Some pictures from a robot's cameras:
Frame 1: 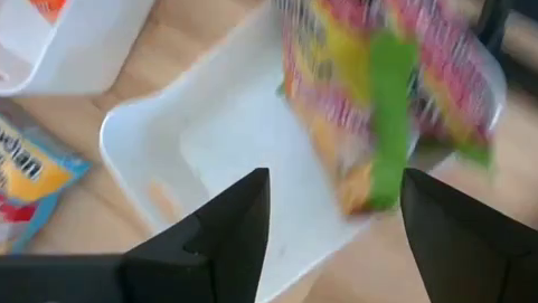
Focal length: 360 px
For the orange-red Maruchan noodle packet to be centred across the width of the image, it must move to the right.
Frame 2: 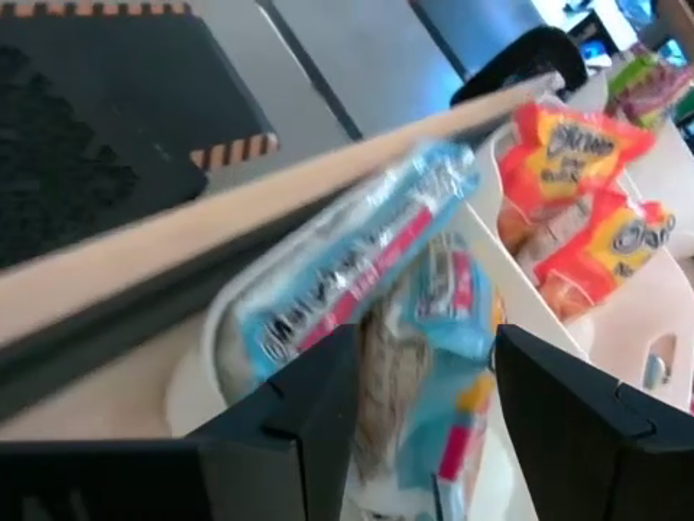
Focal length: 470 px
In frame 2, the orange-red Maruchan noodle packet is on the right.
